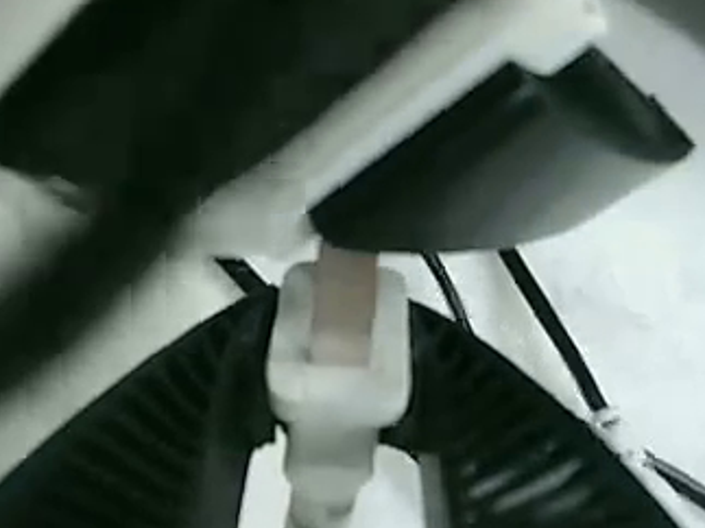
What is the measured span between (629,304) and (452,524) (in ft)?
0.620

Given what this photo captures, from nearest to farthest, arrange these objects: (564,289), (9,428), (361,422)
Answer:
(361,422) → (9,428) → (564,289)

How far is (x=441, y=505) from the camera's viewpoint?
0.100 metres

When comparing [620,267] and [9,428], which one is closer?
[9,428]

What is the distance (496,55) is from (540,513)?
4.3 cm

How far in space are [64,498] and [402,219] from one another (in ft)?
0.134

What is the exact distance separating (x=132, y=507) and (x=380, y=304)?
42mm

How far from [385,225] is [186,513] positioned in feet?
0.105

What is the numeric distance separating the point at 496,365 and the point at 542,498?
2.5cm

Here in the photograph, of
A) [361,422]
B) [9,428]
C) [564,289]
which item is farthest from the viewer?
[564,289]

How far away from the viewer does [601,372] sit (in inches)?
10.09

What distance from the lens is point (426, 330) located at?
0.416 feet

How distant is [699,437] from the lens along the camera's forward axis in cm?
25.5

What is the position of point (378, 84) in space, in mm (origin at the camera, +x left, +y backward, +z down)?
(-2, -84, -15)

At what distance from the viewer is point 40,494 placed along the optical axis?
3.77 inches

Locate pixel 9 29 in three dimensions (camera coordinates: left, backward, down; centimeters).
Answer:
(2.7, -7.8, -1.9)

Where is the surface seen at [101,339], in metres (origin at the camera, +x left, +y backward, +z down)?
(0.054, -0.218, 0.016)

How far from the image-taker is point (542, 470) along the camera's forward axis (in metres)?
0.101

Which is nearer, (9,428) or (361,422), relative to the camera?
(361,422)

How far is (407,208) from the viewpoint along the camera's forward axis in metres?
0.094

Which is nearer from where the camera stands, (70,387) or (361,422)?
(361,422)

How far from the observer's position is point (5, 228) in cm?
22.3

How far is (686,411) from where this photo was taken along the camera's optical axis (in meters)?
0.259
